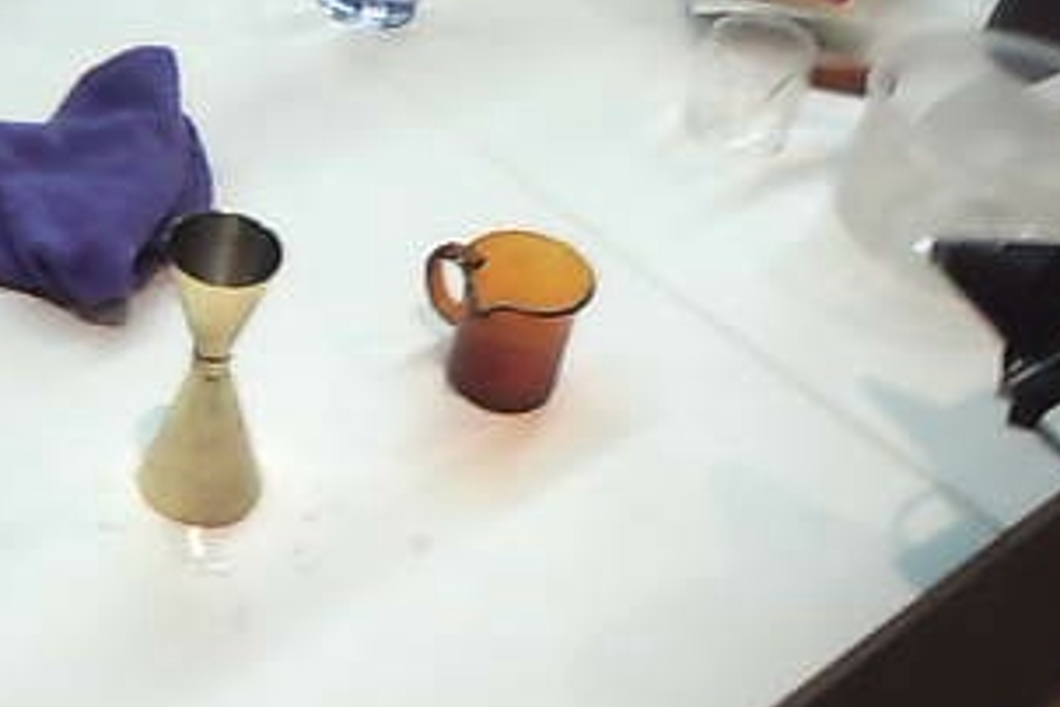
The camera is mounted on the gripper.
Would pushing the jigger toward the cup send it rightward in this image? Yes.
To bring the cup into the middle of the view after focusing on the jigger, should I tell the operator to pan left or right? Right.
If this image were a map with north pointing up, which of the cup or the jigger would lie further north? The cup.
